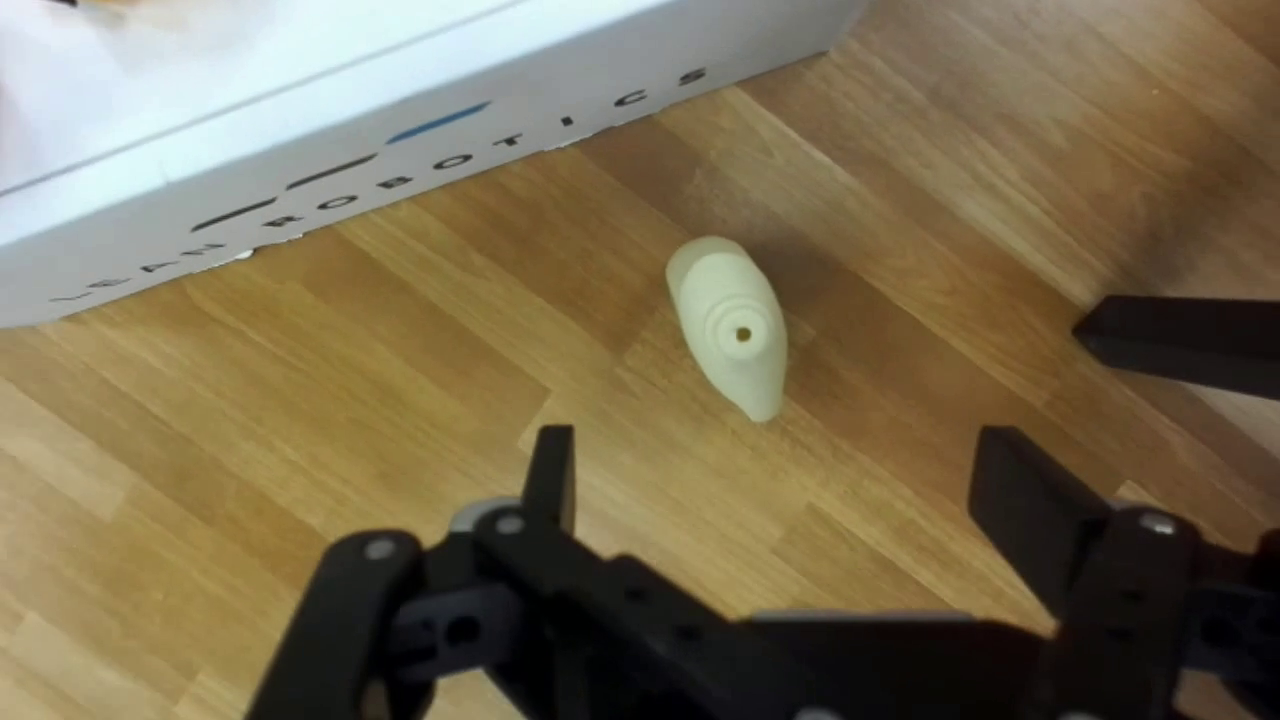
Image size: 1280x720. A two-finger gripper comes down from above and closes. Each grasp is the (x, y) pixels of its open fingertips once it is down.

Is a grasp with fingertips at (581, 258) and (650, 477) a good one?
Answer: No

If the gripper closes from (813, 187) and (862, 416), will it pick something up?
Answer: No

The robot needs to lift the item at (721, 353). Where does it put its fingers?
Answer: [[652, 348], [811, 317]]

